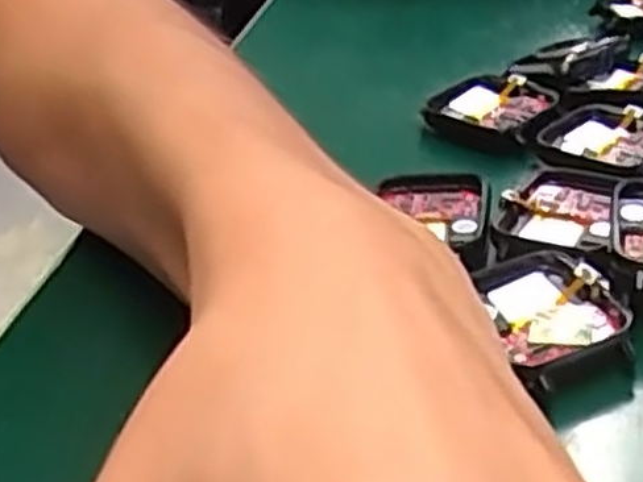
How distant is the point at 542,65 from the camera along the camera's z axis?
357mm

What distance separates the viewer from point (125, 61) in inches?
10.83

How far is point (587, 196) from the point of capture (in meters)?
0.277

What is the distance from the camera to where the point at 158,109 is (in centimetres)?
23.7

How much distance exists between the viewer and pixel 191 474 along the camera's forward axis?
0.125 metres

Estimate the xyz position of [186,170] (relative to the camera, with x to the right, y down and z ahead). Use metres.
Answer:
(-0.027, -0.015, 0.210)

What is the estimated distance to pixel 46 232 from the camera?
6.134ft

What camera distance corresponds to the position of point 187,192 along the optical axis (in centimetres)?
20.2

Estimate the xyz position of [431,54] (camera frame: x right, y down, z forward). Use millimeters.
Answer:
(49, -81, 420)

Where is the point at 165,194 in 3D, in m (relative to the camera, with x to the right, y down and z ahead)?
(-0.032, -0.010, 0.217)

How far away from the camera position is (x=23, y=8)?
330mm

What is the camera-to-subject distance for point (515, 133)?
32.1 centimetres
